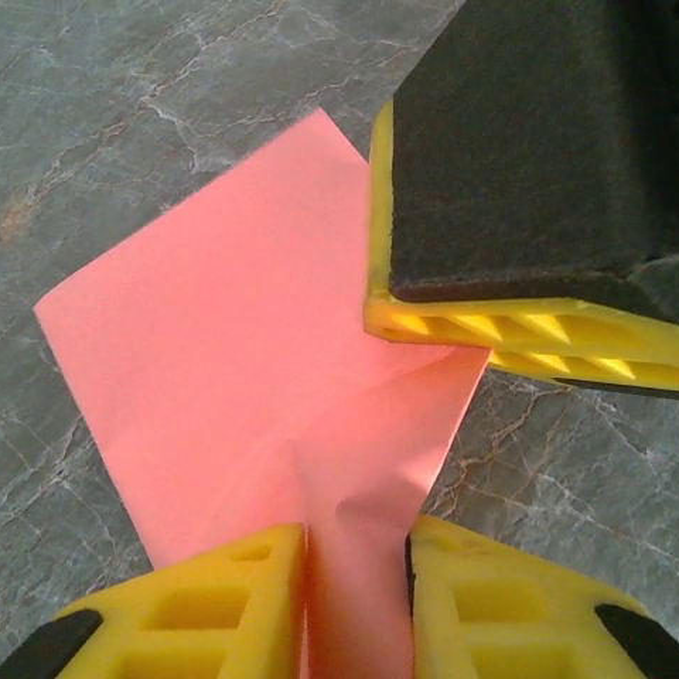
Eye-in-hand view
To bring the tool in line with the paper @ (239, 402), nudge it left.
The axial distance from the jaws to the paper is 51 millimetres.
